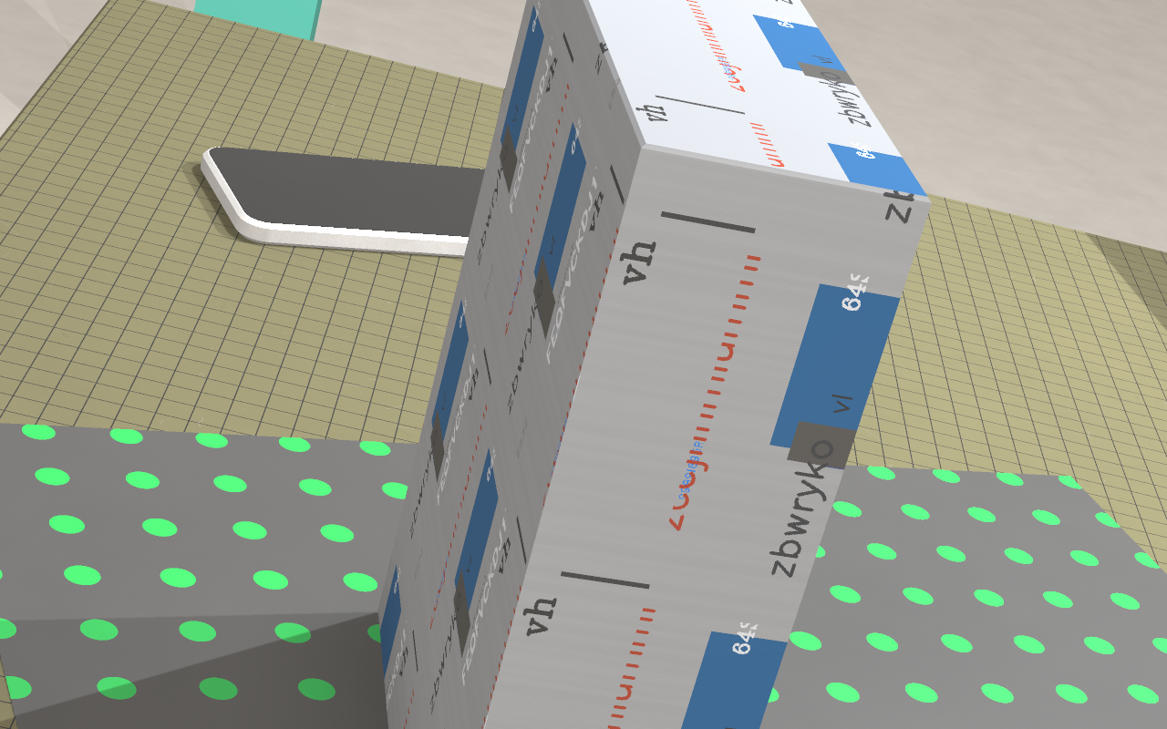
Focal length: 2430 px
nearest to cam (the spot at pixel (x=429, y=354)|the spot at pixel (x=521, y=651))	The spot at pixel (x=521, y=651)
camera range to the spot at pixel (x=502, y=107)	588 mm
the phone located at (x=345, y=200) or the spot at pixel (x=542, y=699) nearer camera	The spot at pixel (x=542, y=699)
depth of the spot at pixel (x=118, y=503)	669 mm
lens-to-spot at pixel (x=311, y=163) distance	911 mm
depth to the spot at pixel (x=185, y=168)	899 mm
